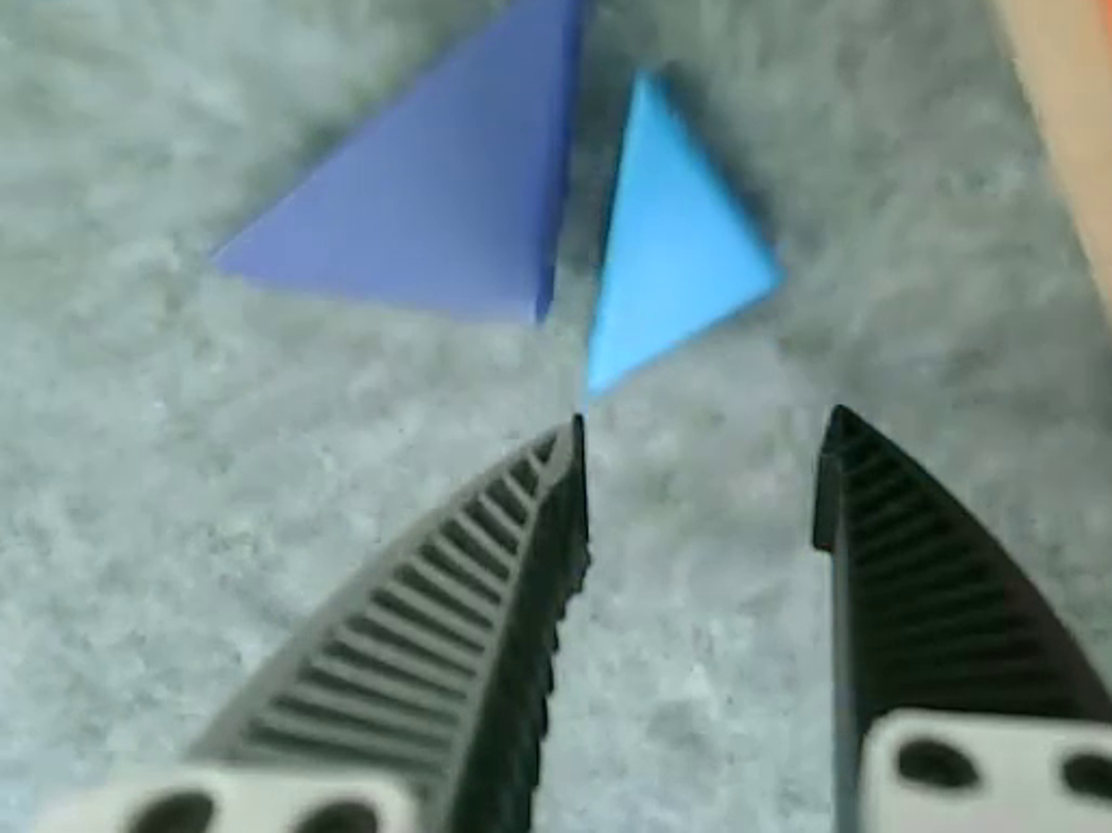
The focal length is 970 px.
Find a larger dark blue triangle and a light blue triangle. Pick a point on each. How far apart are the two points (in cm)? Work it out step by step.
Larger dark blue triangle: at (435, 210), depth ≈ 12.6 cm
Light blue triangle: at (689, 260), depth ≈ 13.4 cm
Offset in the image plane ≈ 3.3 cm
Depth offset = 13.4 − 12.6 = 0.8 cm
Total distance = √(offset in the image plane² + depth offset²) = √(3.3² + 0.8²) = 3.4 cm
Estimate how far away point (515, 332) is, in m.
0.148
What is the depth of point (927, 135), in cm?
13.6
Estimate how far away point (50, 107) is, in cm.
12.8
